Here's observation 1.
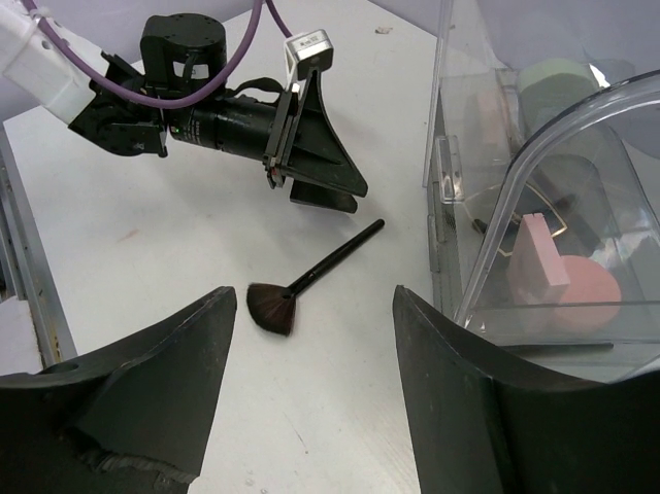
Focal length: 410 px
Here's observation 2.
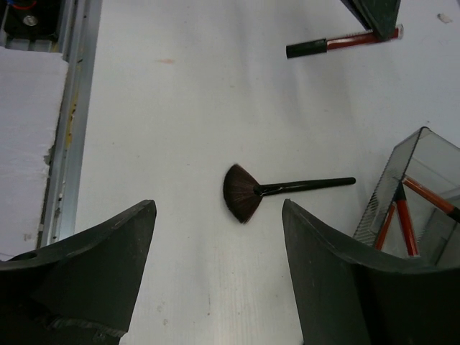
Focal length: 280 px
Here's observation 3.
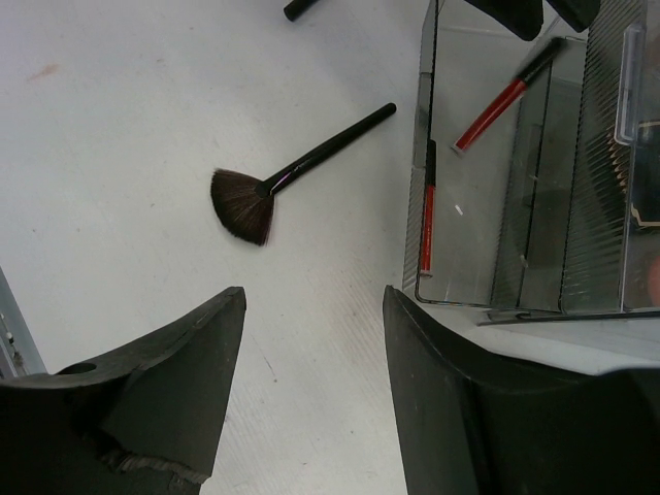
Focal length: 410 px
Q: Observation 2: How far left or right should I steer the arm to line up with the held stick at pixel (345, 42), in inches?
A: 4.5 inches to the right to line up with the held stick at pixel (345, 42).
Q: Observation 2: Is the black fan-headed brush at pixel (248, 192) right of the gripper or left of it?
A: Looks like right.
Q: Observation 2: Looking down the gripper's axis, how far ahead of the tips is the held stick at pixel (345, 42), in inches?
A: About 7.3 inches, forward only.
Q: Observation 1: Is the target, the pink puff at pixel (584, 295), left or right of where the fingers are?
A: Easy: right.
